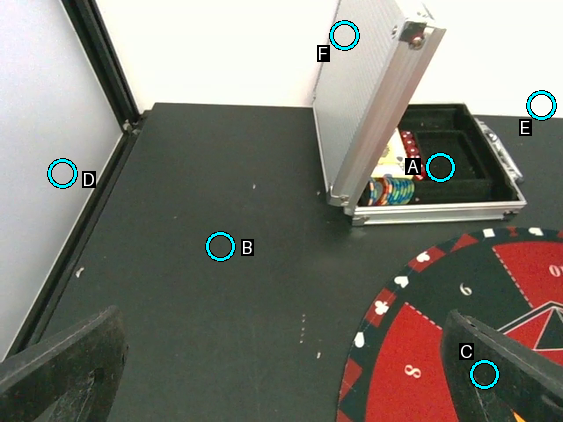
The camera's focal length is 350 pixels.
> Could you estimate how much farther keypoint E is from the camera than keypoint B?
Around 13.8 centimeters.
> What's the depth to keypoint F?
Around 37.6 centimeters.
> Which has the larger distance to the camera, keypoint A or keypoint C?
Keypoint A.
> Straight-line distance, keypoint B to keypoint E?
Around 54.4 centimeters.
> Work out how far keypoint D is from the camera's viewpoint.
Around 44.8 centimeters.
